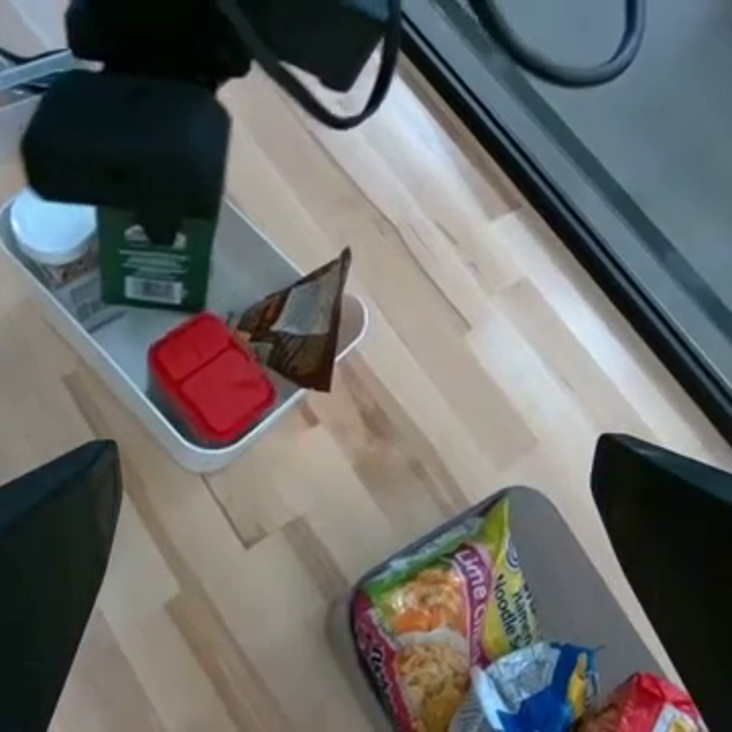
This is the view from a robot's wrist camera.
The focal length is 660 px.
Lateral shift needed to align the end effector with the white tray @ (255, 271)? 50 mm to the left.
Tell me the gap between the fingertips and the red box @ (214, 385). Approx. 248 mm.
Vertically, in the tool's frame, how far is it from the tool tip's line to the snack packet @ (444, 613)? 175 mm down.
Say whether the arm needs to shift left or right to align with the brown packet @ (285, 326). Left.
Would the gripper still be short of the white tray @ (255, 271) after advancing 800 mm in the direction it points? (yes/no) No.
Test item: indicate whether the snack packet @ (444, 613) is located left or right of the gripper. Right.
Given the gripper's current pointing direction, how far ahead of the fingertips is the brown packet @ (285, 326)? Approx. 289 mm.
